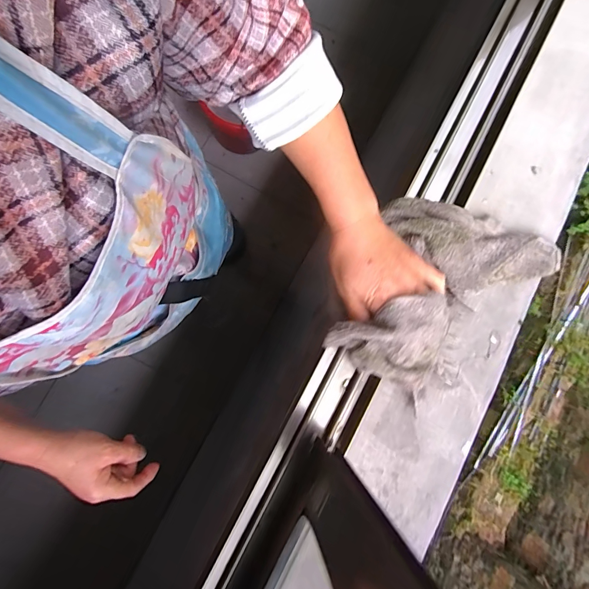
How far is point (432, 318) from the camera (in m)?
0.360
